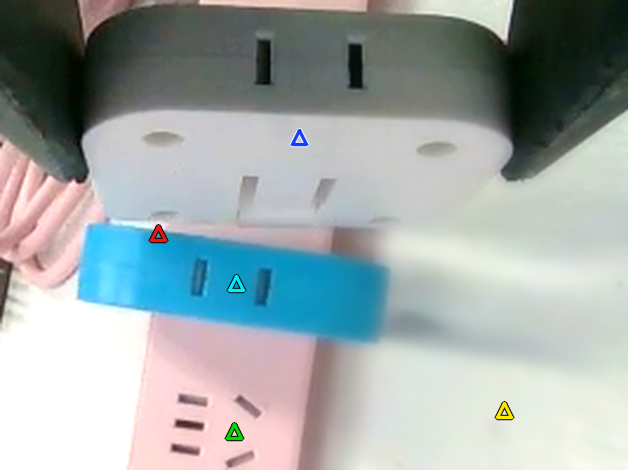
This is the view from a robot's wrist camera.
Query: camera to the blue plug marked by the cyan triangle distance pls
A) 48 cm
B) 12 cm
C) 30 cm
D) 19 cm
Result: D
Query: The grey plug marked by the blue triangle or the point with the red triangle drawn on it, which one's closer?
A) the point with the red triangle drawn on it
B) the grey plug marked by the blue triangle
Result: B
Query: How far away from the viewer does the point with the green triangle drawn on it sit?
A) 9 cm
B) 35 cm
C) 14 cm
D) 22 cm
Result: D
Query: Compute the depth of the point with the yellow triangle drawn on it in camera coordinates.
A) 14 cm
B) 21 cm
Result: B
